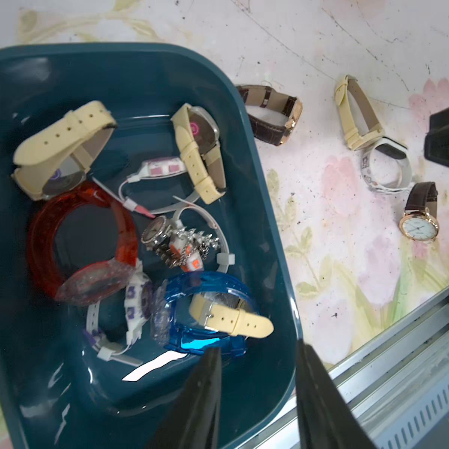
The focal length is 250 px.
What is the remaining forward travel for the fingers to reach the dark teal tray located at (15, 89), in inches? Projected onto the approach axis, the distance from the fingertips to the dark teal tray located at (15, 89) comes to 3.9 inches.
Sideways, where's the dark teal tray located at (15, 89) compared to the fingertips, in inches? Seen from the wrist camera, the dark teal tray located at (15, 89) is offset from the fingertips by 5.5 inches to the left.
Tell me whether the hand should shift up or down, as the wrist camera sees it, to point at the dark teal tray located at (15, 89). Aiming the end effector at the dark teal tray located at (15, 89) requires, in the camera image, a move up.
